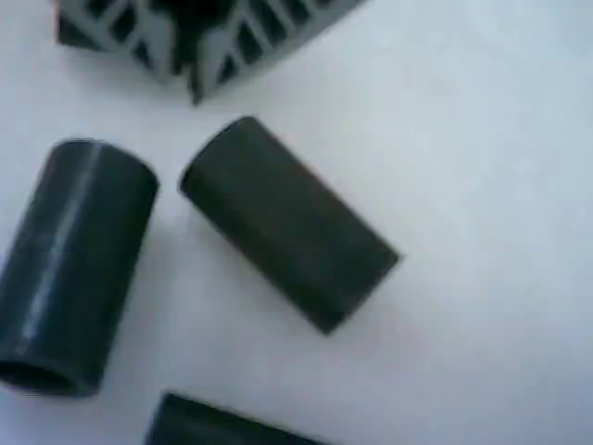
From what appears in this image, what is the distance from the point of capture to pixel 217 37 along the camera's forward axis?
13.9 cm

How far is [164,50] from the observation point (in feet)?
0.48

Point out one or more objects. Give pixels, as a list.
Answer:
- whole sleeve [288,223]

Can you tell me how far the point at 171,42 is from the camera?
14.7cm
